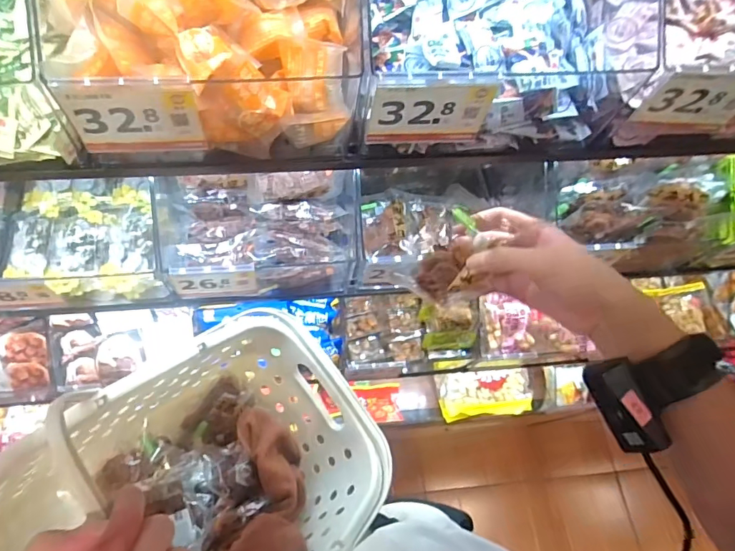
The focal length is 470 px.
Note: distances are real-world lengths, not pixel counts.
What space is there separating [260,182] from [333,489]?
37.4cm

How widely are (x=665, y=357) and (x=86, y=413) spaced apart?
453 millimetres

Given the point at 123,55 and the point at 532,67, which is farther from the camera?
the point at 532,67

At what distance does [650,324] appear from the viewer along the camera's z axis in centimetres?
37.3

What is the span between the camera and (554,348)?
796 mm

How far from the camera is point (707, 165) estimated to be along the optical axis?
22.85 inches

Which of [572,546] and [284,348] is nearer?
[284,348]

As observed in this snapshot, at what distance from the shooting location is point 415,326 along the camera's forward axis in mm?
798

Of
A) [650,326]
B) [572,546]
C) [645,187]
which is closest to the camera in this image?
[650,326]

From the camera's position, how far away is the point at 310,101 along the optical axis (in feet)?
1.175

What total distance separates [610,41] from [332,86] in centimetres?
24.9

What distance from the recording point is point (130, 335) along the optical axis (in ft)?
2.163

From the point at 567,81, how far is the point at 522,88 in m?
0.048

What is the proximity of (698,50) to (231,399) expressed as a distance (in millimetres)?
571

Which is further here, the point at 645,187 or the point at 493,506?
the point at 493,506

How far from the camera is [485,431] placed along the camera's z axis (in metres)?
1.466

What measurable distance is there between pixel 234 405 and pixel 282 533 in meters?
0.157

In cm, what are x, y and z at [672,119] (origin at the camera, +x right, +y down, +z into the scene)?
(25.2, -13.1, 41.8)

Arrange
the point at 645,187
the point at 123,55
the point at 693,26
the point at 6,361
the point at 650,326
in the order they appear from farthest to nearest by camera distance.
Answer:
the point at 6,361 > the point at 645,187 > the point at 693,26 > the point at 650,326 > the point at 123,55

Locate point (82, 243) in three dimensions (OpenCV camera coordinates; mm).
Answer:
(-351, -39, 543)

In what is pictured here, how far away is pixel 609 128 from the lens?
42.4 cm

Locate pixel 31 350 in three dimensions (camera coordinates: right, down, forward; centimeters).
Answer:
(-49.6, 11.0, 64.2)

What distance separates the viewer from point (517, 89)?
0.375 m
